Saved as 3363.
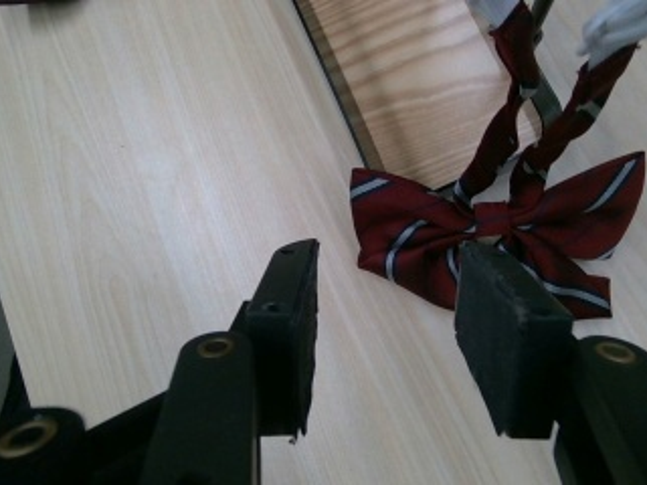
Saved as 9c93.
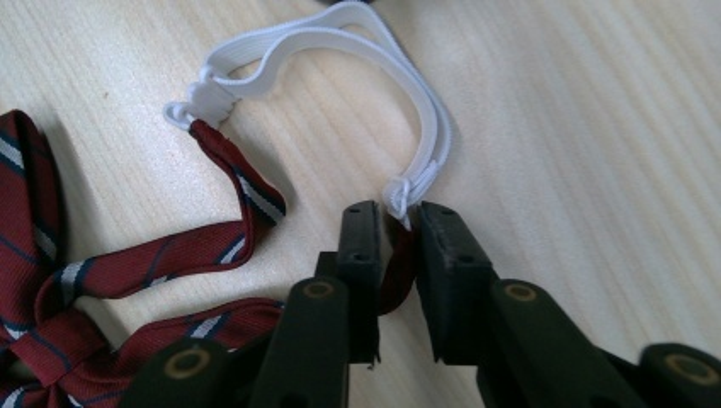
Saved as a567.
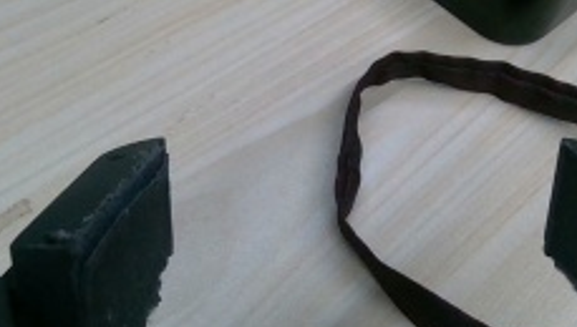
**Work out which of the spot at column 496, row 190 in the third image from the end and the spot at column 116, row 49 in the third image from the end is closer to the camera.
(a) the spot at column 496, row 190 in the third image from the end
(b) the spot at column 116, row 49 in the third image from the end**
a

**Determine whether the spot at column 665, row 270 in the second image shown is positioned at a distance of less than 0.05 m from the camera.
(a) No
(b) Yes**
a

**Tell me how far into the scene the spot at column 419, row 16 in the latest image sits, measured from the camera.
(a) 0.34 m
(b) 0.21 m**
b

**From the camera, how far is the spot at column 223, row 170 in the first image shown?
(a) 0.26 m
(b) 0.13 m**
a

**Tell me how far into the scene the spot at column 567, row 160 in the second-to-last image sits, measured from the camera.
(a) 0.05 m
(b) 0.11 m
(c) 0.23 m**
b

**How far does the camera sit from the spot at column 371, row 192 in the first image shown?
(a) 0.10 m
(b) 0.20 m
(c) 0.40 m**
b

